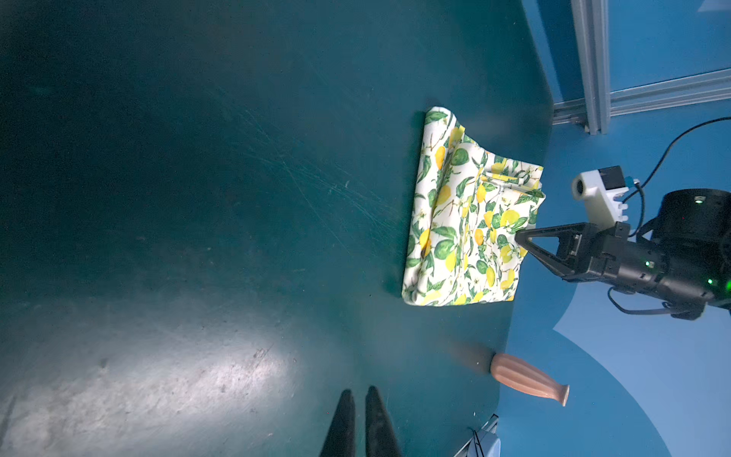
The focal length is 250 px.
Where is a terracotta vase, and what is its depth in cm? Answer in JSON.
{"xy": [511, 370], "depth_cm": 51.3}
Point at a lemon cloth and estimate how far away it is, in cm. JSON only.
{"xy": [460, 203], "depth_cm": 26.0}
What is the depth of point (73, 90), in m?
0.099
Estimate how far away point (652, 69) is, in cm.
45.4
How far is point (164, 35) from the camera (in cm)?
11.5
